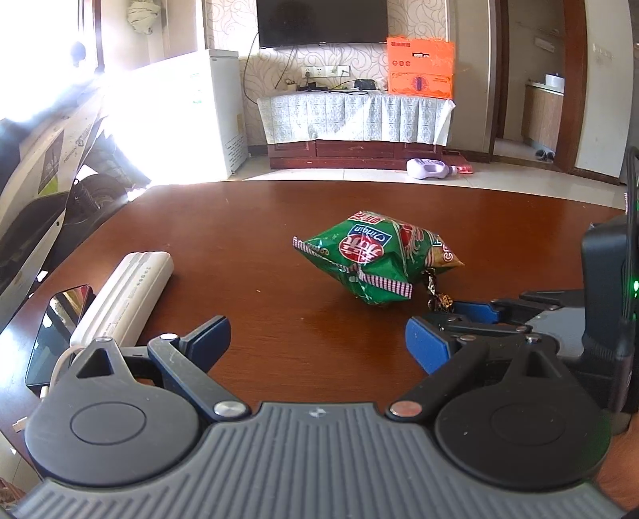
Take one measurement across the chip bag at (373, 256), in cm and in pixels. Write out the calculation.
True span ≈ 7.1 cm
Opposite edges: (349, 290), (400, 221)
Span in the image = √((400 - 349)² + (290 - 221)²) = 86 px
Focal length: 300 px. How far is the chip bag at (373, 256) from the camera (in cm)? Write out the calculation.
Depth = focal length · true span / span in the image = 300 · 7.1 / 86 = 24.8 cm
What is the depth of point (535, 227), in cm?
37.2
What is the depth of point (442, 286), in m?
0.285
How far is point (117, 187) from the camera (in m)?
0.976
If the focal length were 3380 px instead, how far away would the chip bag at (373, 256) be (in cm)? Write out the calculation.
Depth = focal length · true span / span in the image = 3380 · 7.1 / 86 = 279.0 cm
